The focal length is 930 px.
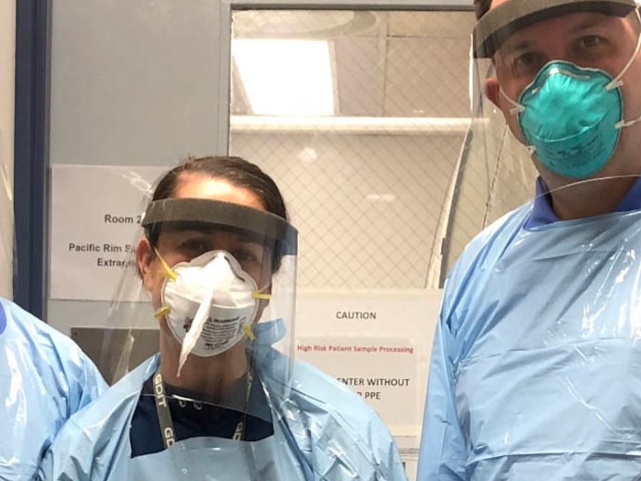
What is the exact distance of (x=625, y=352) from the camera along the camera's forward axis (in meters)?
1.26

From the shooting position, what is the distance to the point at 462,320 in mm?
1491

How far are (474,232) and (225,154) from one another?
615 millimetres

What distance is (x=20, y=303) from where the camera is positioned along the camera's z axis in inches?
82.2

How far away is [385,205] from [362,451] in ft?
3.33

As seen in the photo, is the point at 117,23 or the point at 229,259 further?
the point at 117,23

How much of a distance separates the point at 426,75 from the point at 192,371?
120 centimetres

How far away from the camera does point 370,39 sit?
2279 mm

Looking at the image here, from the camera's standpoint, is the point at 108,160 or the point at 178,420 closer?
the point at 178,420

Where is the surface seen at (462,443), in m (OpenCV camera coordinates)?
(0.22, 0.32, 1.46)

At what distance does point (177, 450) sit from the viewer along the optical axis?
1319mm

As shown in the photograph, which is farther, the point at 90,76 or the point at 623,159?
the point at 90,76

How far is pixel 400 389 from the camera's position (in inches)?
85.1

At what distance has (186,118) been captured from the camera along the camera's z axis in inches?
86.8

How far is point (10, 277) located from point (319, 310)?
756mm

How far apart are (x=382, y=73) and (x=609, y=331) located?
1164mm

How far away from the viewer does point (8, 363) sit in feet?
4.57

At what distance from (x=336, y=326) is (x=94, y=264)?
0.59m

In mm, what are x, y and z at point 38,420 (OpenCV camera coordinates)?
(-420, 268, 1363)

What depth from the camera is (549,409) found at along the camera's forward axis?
50.9 inches

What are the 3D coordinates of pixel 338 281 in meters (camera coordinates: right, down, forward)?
(0.04, 0.10, 2.23)
